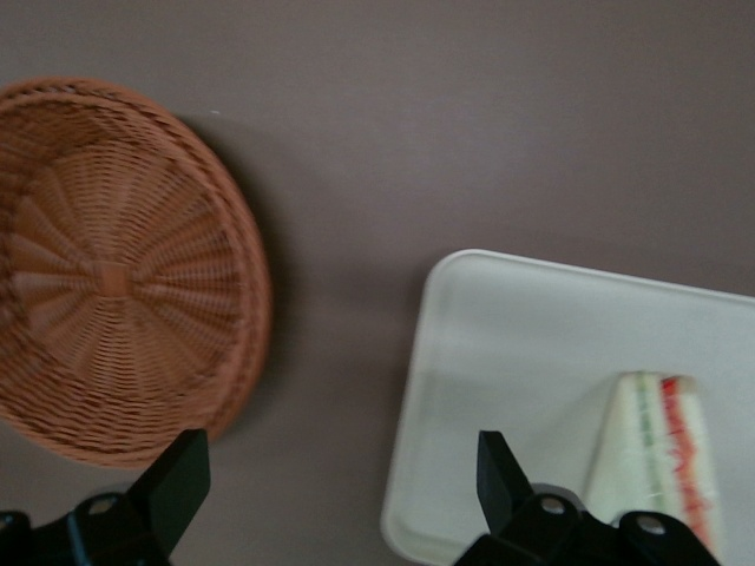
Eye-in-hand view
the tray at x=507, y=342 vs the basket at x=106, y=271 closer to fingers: The tray
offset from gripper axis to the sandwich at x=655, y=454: 19.9 centimetres right, 8.3 centimetres down
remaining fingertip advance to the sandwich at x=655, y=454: 13.2 centimetres
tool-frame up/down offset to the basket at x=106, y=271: 3.1 centimetres up
